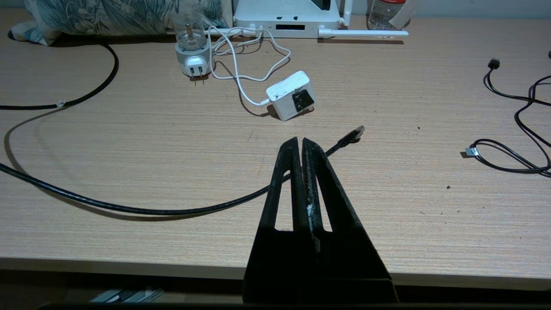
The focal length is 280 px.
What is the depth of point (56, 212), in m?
0.315
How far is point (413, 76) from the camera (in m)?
0.474
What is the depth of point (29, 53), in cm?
52.3
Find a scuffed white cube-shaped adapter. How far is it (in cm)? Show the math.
Location: (291, 96)
Endpoints: (273, 106), (311, 85)
Size in the image = sqrt((311 - 273)**2 + (106 - 85)**2) = 43 px
Actual size ~ 5.8 cm
Depth = focal length * actual size / size in the image = 280 * 5.8 / 43 = 37.8 cm
